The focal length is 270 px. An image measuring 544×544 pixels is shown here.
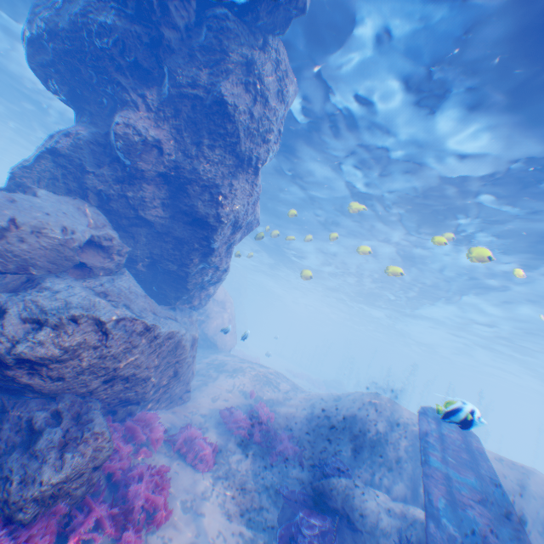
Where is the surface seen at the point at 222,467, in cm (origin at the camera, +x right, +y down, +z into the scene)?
(-158, 624, 866)

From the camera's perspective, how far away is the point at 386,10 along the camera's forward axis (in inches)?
274

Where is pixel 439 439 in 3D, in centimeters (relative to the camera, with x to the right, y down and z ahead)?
(495, 498, 806)

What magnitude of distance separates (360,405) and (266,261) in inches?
1086

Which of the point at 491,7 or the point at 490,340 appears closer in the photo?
the point at 491,7

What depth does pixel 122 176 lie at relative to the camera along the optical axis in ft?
26.6

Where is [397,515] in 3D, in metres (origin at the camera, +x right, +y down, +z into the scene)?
(3.44, 6.68, 7.46)

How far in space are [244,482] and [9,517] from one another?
608 centimetres

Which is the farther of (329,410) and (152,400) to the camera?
(329,410)

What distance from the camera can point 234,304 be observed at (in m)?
48.5

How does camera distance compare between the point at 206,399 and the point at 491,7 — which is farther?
the point at 206,399

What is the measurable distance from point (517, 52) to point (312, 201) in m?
11.3

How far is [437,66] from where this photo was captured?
25.2ft

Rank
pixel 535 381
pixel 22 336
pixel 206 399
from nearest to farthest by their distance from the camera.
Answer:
pixel 22 336
pixel 206 399
pixel 535 381

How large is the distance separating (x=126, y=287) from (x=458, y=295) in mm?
24391

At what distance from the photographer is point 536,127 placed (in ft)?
26.7

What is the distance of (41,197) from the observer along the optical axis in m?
6.79

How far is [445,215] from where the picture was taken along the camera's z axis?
44.5 feet

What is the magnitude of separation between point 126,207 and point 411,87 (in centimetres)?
972

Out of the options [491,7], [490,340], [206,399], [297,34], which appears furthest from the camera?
[490,340]

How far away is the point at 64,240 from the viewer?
666cm

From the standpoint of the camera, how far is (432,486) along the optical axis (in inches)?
270

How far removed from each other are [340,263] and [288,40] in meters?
20.2
